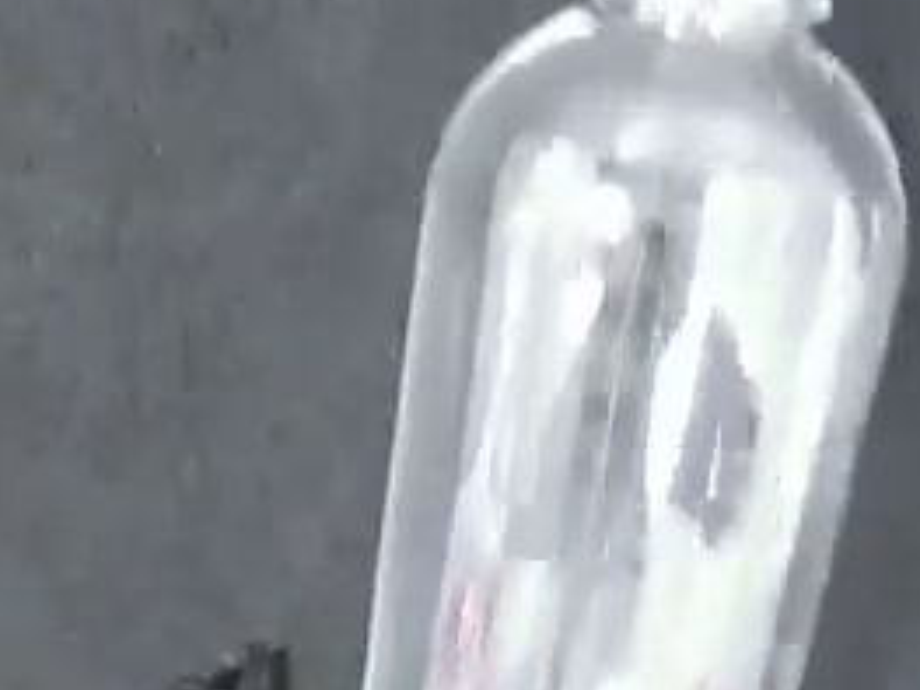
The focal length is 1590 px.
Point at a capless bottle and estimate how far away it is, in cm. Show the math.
Location: (634, 439)
Endpoints: (396, 424), (849, 489)
Apparent size = √((849 - 396)² + (489 - 424)²) = 458 px
True size ≈ 4.3 cm
Distance from the camera = focal length · true size / apparent size = 1590 · 4.3 / 458 = 14.9 cm
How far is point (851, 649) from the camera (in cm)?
18.1
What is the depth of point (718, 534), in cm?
14.1
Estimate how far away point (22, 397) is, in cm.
17.1
